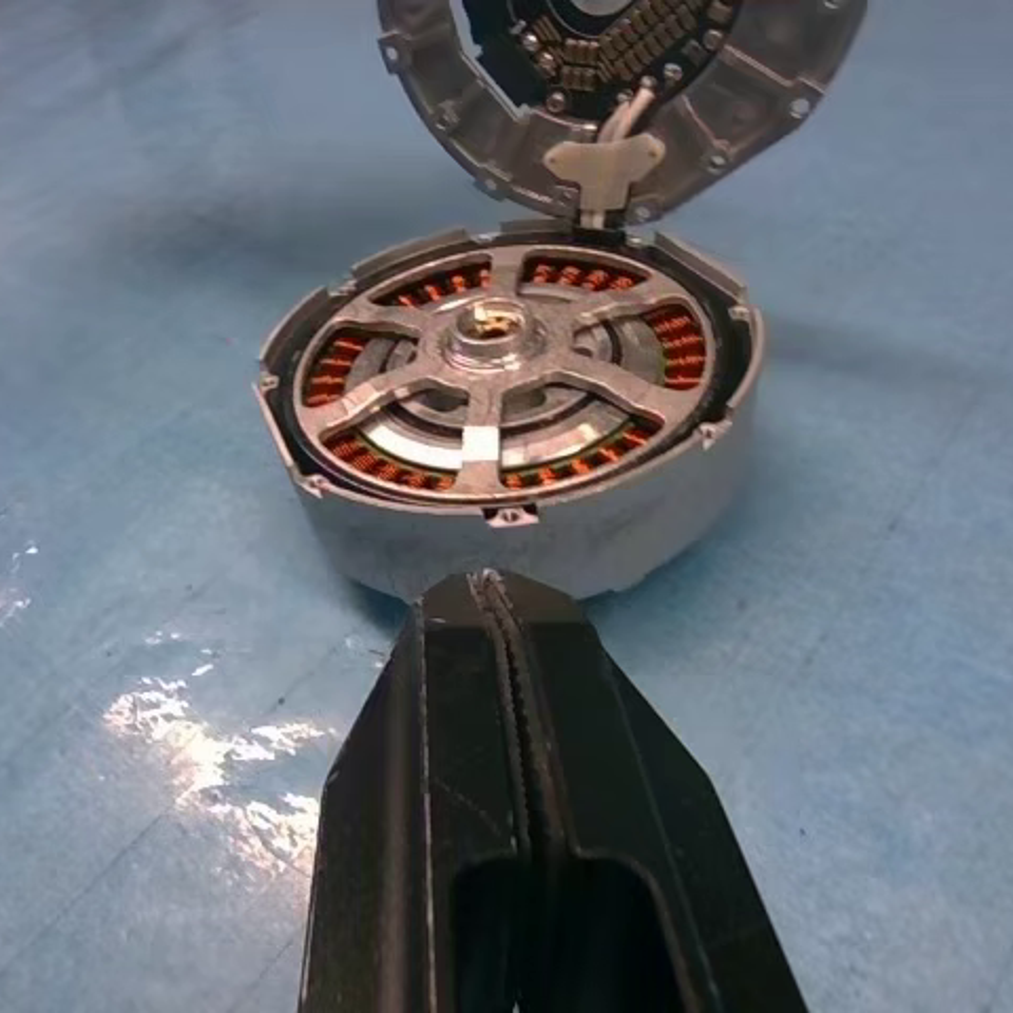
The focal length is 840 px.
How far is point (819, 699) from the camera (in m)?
0.135
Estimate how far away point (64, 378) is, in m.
0.256
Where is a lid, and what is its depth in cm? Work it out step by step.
Pixel: (589, 110)
Opposite edges: (421, 113), (809, 113)
Apparent span = 809 − 421 = 388 px
Actual span ≈ 7.9 cm
Depth = focal length × actual span / apparent span = 840 × 7.9 / 388 = 17.1 cm
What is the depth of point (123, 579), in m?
0.188
